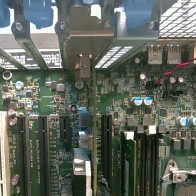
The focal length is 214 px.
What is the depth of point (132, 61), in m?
0.203
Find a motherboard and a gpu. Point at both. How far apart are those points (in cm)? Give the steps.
Motherboard: at (61, 121), depth ≈ 20.8 cm
Gpu: at (82, 181), depth ≈ 12.9 cm
Difference in the image plane ≈ 3.8 cm
Depth difference = 20.8 - 12.9 = 7.9 cm
Total distance = sqrt(difference in the image plane^2 + depth difference^2) = sqrt(3.8^2 + 7.9^2) = 8.8 cm
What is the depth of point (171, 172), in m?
0.215
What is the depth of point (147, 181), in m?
0.214
